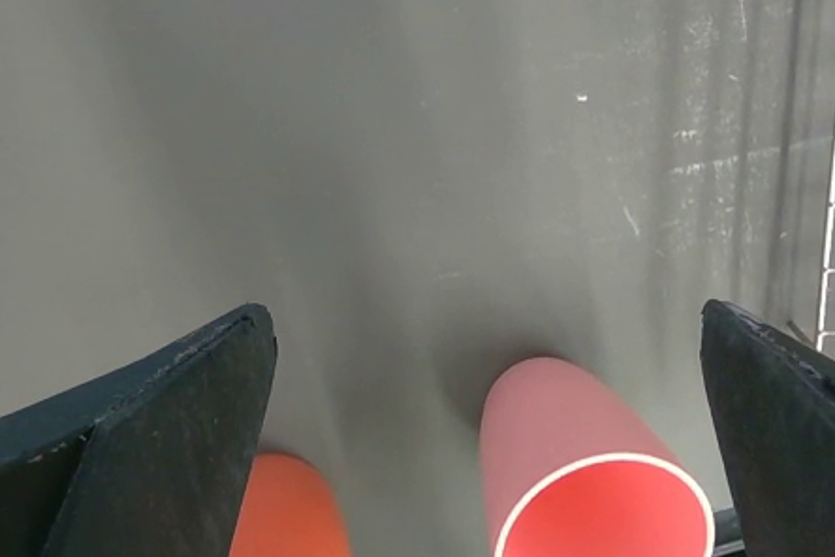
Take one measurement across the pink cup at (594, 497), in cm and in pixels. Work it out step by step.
Physical size ≈ 7.2 cm
Edge pixels: (488, 511), (699, 485)
Size in pixels = √((699 − 488)² + (511 − 485)²) = 213 px
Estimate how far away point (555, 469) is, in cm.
24.1
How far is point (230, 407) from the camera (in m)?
0.125
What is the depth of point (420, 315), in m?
0.330
